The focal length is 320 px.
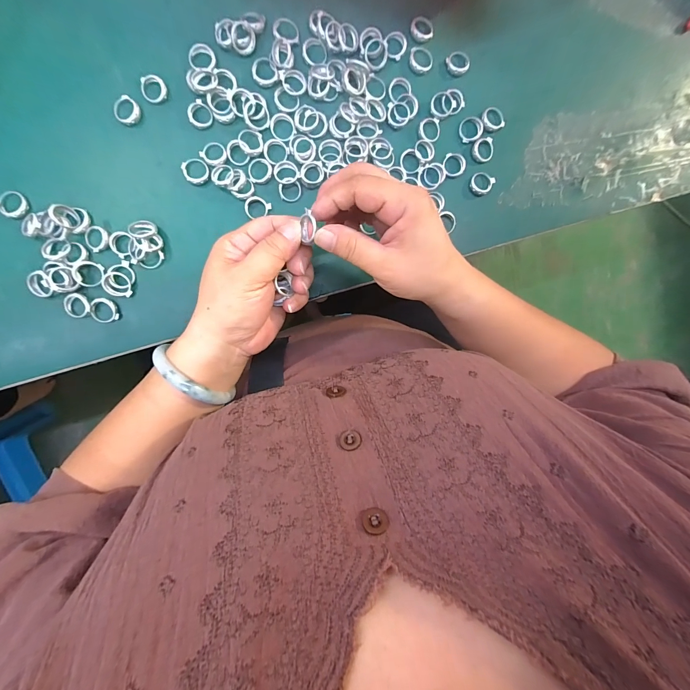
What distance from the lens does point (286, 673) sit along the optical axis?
120 millimetres

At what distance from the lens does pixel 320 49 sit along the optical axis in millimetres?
276

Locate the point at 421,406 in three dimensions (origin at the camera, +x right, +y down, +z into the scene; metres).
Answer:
(0.047, 0.037, 0.193)

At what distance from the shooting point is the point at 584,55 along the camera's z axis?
0.299 meters

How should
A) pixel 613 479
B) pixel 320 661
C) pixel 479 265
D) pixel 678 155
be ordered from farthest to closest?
pixel 479 265
pixel 678 155
pixel 613 479
pixel 320 661

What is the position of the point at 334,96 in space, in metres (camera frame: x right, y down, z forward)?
(-0.010, -0.222, 0.283)

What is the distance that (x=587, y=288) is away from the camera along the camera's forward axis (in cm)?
113.6

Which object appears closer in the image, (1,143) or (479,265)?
(1,143)

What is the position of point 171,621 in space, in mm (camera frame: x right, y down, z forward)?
(-73, 116, 133)

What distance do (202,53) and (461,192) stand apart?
25.6 centimetres

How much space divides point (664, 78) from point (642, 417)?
13.69 inches

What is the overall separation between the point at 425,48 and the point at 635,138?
22.4 cm

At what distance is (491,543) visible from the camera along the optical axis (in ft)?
0.468

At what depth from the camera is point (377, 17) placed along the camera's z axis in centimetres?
28.0

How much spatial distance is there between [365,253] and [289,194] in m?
0.123

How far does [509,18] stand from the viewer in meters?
0.290

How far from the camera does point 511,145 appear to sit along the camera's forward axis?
0.993ft

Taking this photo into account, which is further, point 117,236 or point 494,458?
point 117,236

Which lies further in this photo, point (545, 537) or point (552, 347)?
point (552, 347)

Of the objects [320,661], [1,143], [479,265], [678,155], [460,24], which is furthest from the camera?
[479,265]

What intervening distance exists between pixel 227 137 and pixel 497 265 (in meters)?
0.986

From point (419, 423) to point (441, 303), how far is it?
0.097m

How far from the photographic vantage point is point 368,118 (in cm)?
28.2
